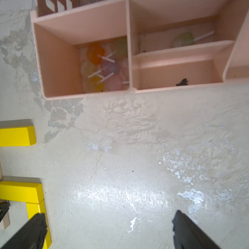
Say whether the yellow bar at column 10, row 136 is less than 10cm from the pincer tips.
No.
